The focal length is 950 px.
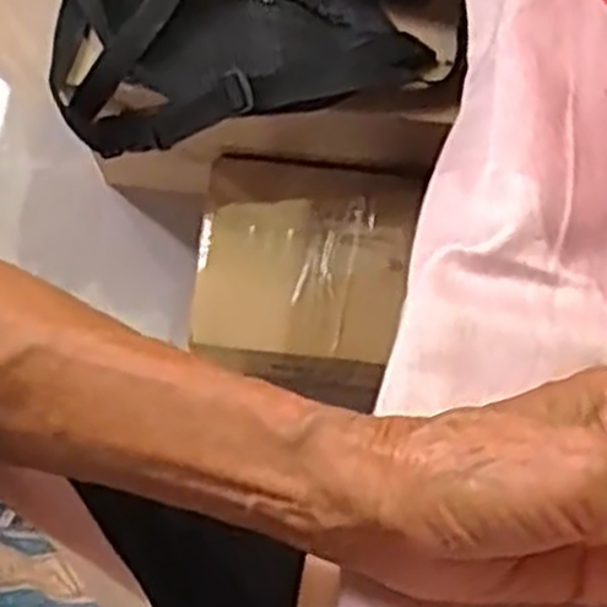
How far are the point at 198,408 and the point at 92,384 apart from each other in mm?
37

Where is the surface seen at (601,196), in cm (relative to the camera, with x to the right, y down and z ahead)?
(11.2, -4.0, 36.1)

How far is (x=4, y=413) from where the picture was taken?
327 millimetres

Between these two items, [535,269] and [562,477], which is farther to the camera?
[535,269]

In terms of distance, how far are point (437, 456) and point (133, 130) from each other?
52.4 centimetres

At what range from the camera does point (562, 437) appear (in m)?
0.259

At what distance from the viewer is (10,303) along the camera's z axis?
32.4 cm

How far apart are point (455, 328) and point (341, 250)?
0.443 m

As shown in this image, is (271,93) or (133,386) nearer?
(133,386)

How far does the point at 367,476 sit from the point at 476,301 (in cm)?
9.6

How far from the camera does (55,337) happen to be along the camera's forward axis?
0.318 metres

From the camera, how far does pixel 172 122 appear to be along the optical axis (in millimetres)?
713

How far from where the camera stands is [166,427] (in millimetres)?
307

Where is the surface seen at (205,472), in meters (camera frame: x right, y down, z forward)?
(-0.031, 0.054, 0.303)

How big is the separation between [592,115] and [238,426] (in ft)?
0.611

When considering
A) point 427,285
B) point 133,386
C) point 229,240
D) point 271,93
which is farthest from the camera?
point 229,240

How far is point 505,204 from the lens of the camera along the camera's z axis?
357mm

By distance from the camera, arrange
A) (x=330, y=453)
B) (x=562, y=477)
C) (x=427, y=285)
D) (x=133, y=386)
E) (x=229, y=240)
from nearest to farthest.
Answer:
(x=562, y=477), (x=330, y=453), (x=133, y=386), (x=427, y=285), (x=229, y=240)

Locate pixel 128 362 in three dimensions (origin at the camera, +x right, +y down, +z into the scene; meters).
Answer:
(-0.058, 0.019, 0.314)

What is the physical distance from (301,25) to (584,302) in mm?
453

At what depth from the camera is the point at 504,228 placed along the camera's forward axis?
1.156 feet

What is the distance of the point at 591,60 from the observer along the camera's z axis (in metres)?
0.378

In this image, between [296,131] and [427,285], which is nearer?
[427,285]
